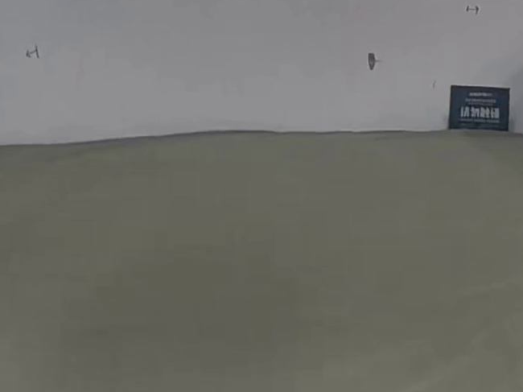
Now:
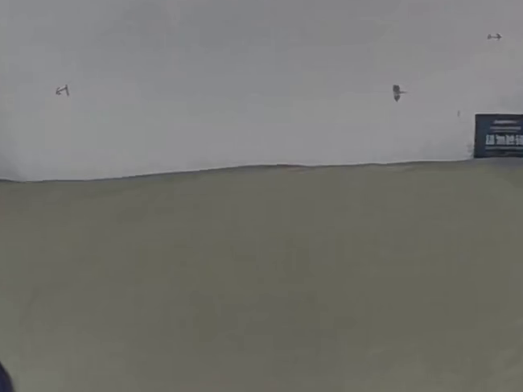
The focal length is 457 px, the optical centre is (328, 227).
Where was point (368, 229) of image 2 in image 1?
[339, 196]
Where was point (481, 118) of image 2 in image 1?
[456, 90]
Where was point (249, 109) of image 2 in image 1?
[221, 74]
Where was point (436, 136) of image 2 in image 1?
[410, 106]
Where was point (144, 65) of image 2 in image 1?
[115, 29]
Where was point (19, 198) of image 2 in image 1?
out of view
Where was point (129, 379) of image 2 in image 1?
[92, 346]
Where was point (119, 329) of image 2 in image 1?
[83, 295]
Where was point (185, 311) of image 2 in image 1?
[151, 277]
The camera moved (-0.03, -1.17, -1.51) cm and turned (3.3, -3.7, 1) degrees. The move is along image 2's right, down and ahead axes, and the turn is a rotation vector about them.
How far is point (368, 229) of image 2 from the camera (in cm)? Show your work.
Same point in image 1: (339, 196)
Lens distortion: small
Corrected for the turn = (339, 196) rotated by (-3.3, 3.7, -1) degrees = (368, 222)
Disparity in y = 222 − 229 = -7 px, too small to triangulate
Estimated depth ≈ 77.2 cm
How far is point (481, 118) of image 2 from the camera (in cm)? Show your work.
Same point in image 1: (456, 90)
Lens distortion: too large to triangulate
Estimated depth ≈ 120.5 cm
